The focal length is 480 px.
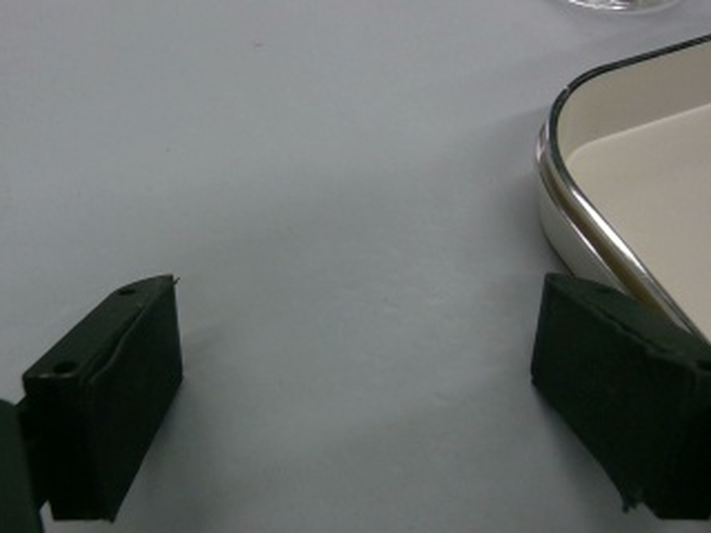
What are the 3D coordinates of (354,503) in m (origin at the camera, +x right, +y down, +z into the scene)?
(0.000, 0.049, 0.099)

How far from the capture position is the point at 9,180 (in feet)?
0.443

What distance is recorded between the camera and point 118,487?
0.068 m

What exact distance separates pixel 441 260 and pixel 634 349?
0.203 feet

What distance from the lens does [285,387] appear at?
11.0 cm

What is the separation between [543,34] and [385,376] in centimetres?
13.8

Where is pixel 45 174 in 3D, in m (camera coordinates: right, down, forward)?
(-0.093, -0.028, 0.137)

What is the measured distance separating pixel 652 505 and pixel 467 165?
0.324 ft

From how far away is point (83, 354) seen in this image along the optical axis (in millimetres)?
65

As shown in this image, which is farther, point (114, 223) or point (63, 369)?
point (114, 223)

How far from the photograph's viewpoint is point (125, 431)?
0.070 metres

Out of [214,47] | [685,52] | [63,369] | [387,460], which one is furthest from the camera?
[214,47]

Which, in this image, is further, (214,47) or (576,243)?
(214,47)

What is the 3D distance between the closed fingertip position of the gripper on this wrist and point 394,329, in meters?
0.012

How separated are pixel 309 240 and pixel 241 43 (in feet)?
0.283

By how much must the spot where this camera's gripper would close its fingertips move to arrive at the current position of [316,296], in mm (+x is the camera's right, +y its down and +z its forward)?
(-11, 0, 8)

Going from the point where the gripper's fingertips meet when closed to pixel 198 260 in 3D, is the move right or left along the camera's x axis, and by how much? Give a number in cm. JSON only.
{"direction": "left", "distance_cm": 4.2}

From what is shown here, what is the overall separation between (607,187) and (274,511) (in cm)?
12.0

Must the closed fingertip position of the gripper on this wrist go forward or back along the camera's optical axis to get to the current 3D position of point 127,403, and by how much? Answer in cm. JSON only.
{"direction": "back", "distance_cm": 4.2}

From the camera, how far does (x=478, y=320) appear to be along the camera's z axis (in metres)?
0.121

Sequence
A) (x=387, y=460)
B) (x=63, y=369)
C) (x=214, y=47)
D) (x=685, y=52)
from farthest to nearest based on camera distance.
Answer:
(x=214, y=47)
(x=685, y=52)
(x=387, y=460)
(x=63, y=369)

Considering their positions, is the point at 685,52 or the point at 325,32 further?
the point at 325,32

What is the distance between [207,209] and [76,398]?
0.264 feet

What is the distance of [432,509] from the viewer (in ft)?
0.326

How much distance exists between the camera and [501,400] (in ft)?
0.364

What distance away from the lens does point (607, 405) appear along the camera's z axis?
76mm

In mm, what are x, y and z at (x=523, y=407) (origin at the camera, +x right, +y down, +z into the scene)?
(37, 32, 111)
